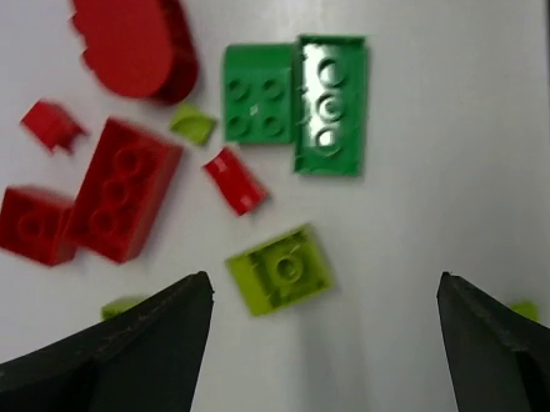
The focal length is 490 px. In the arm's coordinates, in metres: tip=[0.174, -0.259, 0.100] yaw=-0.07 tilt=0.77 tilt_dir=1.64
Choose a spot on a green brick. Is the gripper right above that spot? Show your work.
Green brick: pixel (285, 270)
Going straight down, the gripper lands at: (356, 241)
Error right in the picture ≈ -0.032 m
Error up in the picture ≈ -0.012 m
Picture right, in the arm's axes = (cos(yaw), sin(yaw)) = (cos(-0.07), sin(-0.07)) = (0.998, -0.070)
Picture up, in the arm's axes = (-sin(yaw), cos(yaw)) = (0.070, 0.998)
Move = error right × picture right + error up × picture up = -0.032 × (0.998, -0.070) + (-0.012) × (0.070, 0.998) = (-0.033, -0.010) m
Goal = tip + move = (0.174, -0.259) + (-0.033, -0.010) = (0.141, -0.269) m
Length of the move = √((-0.033)² + (-0.010)²) = 0.034 m
Lined up (within 0.02 m)? 0.034 ≥ 0.02, so no
